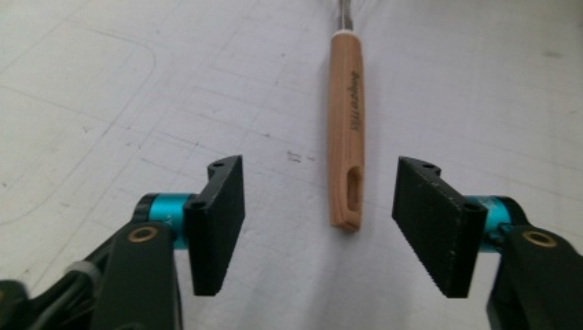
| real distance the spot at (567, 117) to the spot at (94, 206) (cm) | 27.7 |
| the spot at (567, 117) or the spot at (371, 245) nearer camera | spot at (371, 245) |
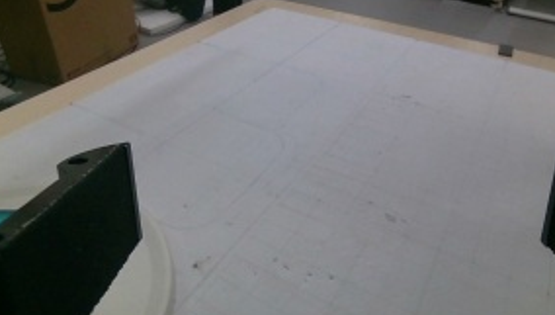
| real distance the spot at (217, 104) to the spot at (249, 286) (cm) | 23.3 |
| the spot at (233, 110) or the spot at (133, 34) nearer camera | spot at (233, 110) |
